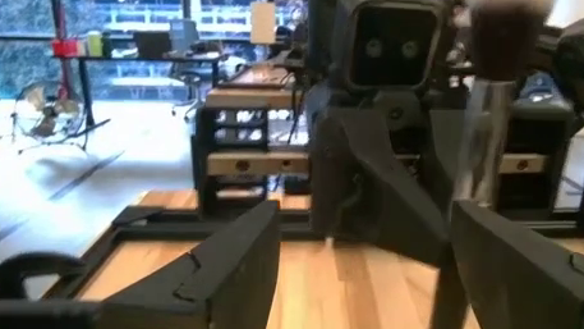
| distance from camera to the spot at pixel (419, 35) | 19.3 cm |
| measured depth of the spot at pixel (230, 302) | 7.1 cm |
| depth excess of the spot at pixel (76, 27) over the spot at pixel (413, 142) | 403.9 cm |
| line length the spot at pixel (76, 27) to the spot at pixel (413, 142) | 478.6 cm |
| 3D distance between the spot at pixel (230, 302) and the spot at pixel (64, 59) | 426.2 cm |
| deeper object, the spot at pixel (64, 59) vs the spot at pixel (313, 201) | the spot at pixel (64, 59) |
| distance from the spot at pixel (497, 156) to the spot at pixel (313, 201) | 8.8 cm |
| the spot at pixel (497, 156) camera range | 11.6 cm |
